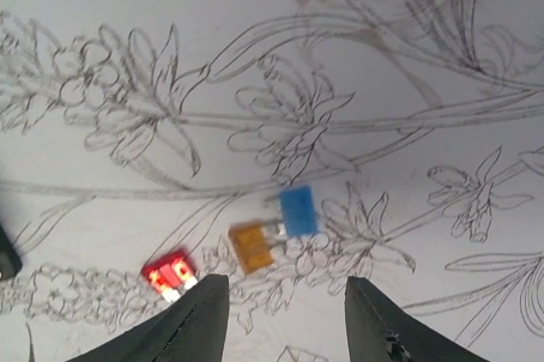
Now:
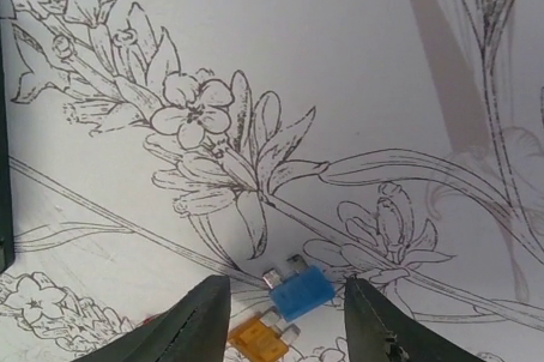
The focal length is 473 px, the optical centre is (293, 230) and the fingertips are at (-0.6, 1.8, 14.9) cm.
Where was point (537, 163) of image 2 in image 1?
out of view
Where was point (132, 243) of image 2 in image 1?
[99, 207]
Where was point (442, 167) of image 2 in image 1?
[299, 22]
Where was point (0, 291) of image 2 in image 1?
[25, 295]
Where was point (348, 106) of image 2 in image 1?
[196, 10]
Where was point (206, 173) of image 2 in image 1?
[122, 121]
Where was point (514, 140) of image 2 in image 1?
out of view
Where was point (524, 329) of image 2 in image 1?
[453, 130]
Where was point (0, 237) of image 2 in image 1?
out of view
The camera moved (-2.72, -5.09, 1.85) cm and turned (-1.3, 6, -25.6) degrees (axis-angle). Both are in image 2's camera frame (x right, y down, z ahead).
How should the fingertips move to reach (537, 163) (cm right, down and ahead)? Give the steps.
Match in image 1: out of view, so can't triangulate
Depth by eye: about 13.9 cm
Right of the camera = (x - centre x) * depth / focal length = (537 - 293) * 13.9 / 473 = 7.2 cm
Down from the camera = (y - centre y) * depth / focal length = (163 - 230) * 13.9 / 473 = -2.0 cm
Offset = (right, down, depth) - fingertips = (7.2, -2.0, 13.9) - (-0.6, 1.8, 14.9) = (7.8, -3.8, -1.0) cm
Between the fingers? no
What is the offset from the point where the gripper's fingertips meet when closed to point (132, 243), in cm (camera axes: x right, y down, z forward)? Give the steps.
Match in image 1: (99, 207)
Lens distortion: small
Without the rotation = (99, 207) rotated by (1.3, -6, 25.6) degrees = (73, 98)
Disparity in y = 98 - 243 = -145 px
Pixels from centre = 98 - 230 = -132 px
Depth = (focal length * move down - pixels from centre * move ahead) / disparity = (473 * (-5.09) - (-132) * 1.85) / (-145) = (-2407.57 - (-244.2)) / (-145) = -2163.37 / (-145) = 14.9 cm
Right of the camera = (x - centre x) * depth / focal length = (132 - 293) * 14.9 / 473 = -5.1 cm
Down from the camera = (y - centre y) * depth / focal length = (243 - 230) * 14.9 / 473 = 0.4 cm
Offset = (right, down, depth) - fingertips = (-5.1, 0.4, 14.9) - (-0.6, 1.8, 14.9) = (-4.5, -1.4, 0.0) cm
Between the fingers? maybe
